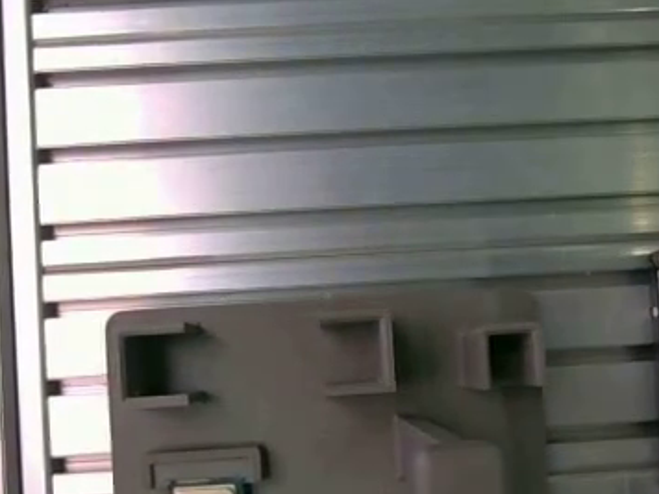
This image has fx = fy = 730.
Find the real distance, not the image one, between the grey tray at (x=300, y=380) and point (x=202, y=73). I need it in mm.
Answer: About 168 mm
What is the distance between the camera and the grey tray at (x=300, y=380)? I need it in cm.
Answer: About 36.4 cm
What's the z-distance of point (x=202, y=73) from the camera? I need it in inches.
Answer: About 15.5 in
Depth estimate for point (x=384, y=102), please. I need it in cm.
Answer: About 39.3 cm
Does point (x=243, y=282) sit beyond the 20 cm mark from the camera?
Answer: Yes
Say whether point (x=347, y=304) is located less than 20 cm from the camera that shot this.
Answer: No
